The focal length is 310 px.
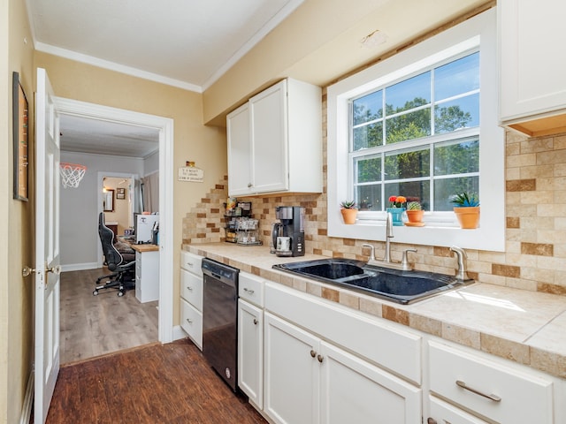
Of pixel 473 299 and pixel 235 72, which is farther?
pixel 235 72

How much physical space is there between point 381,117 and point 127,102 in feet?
7.00

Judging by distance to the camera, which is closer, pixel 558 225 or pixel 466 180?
pixel 558 225

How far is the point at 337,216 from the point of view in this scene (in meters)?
2.13

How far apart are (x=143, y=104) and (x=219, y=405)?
2.48 metres

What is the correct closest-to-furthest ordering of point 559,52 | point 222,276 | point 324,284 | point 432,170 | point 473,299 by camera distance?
point 559,52 < point 473,299 < point 324,284 < point 432,170 < point 222,276

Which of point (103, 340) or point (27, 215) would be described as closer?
point (27, 215)

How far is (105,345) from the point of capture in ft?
9.18

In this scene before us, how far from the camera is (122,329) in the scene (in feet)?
10.4

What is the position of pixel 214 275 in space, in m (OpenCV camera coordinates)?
(-0.49, 0.45, 2.23)

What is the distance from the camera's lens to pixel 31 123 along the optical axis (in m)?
1.84

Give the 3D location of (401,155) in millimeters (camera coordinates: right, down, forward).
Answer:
(721, -346, 1904)

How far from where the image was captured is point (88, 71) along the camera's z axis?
8.36ft

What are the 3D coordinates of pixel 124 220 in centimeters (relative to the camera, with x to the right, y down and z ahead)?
(-445, 24, 880)

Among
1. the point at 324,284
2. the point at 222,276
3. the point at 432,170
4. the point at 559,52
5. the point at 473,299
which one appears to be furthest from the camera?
the point at 222,276

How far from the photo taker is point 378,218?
2.03 metres

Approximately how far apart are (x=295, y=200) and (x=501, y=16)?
5.57 ft

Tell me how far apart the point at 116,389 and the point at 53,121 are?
1.85 meters

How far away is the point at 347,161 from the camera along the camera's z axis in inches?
86.4

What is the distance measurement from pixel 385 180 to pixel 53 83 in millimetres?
2562

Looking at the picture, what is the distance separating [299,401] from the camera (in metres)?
1.48

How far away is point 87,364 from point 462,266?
8.95 feet

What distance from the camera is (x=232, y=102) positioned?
2615mm
